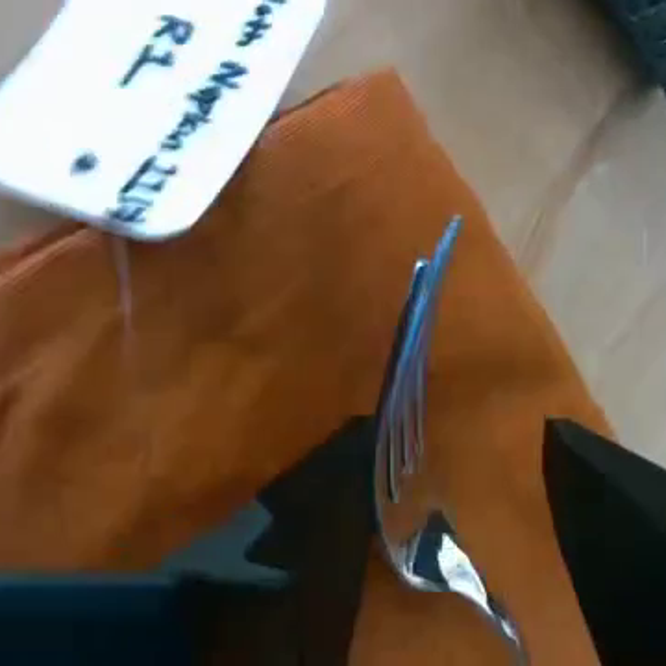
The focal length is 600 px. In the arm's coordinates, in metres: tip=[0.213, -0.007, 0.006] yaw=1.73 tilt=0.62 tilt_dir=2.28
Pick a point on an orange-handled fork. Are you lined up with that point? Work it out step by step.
Orange-handled fork: pixel (402, 400)
Spot straight below the gripper: (425, 433)
Gap right in the image ≈ -0.006 m
Gap up in the image ≈ 0.007 m
Image right, in the arm's axes = (cos(yaw), sin(yaw)) = (cos(1.73), sin(1.73)) = (-0.159, 0.987)
Image up, in the arm's axes = (-sin(yaw), cos(yaw)) = (-0.987, -0.159)
Move = gap right × image right + gap up × image up = -0.006 × (-0.159, 0.987) + 0.007 × (-0.987, -0.159) = (-0.006, -0.007) m
Goal = tip + move = (0.213, -0.007) + (-0.006, -0.007) = (0.207, -0.014) m
Distance to move = √((-0.006)² + (-0.007)²) = 0.009 m
Lined up (within 0.02 m)? 0.009 < 0.02, so yes
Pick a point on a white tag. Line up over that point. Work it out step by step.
White tag: pixel (139, 111)
Spot straight below the gripper: (425, 433)
Gap right in the image ≈ -0.051 m
Gap up in the image ≈ 0.055 m
Image right, in the arm's axes = (cos(yaw), sin(yaw)) = (cos(1.73), sin(1.73)) = (-0.159, 0.987)
Image up, in the arm's axes = (-sin(yaw), cos(yaw)) = (-0.987, -0.159)
Move = gap right × image right + gap up × image up = -0.051 × (-0.159, 0.987) + 0.055 × (-0.987, -0.159) = (-0.046, -0.059) m
Goal = tip + move = (0.213, -0.007) + (-0.046, -0.059) = (0.167, -0.066) m
Distance to move = √((-0.046)² + (-0.059)²) = 0.075 m
Lined up before moving (within 0.02 m)? 0.075 ≥ 0.02, so no
